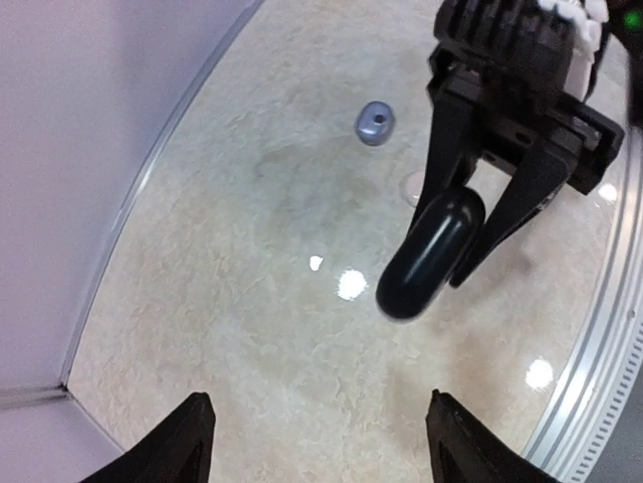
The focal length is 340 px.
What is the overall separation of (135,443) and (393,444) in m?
0.42

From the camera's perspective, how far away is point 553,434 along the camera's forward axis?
32.3cm

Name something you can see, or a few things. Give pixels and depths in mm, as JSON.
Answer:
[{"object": "case", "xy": [430, 254], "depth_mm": 131}]

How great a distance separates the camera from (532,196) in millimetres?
123

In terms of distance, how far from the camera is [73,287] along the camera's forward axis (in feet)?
1.67

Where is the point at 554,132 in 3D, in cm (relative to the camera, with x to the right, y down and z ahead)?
(9.8, -4.4, 11.5)

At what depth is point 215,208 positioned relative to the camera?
495 mm

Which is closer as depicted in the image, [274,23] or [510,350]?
[510,350]

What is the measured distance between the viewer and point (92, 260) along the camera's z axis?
53.3cm

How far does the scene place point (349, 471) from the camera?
0.38 meters

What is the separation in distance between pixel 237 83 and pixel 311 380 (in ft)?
1.59

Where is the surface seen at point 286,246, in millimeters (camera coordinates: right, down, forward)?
(-43, 12, 457)

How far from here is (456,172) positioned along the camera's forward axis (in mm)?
143

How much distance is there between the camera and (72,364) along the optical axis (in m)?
0.51

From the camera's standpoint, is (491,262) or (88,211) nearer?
(491,262)

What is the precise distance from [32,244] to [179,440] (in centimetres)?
52.9

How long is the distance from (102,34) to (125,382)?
547mm
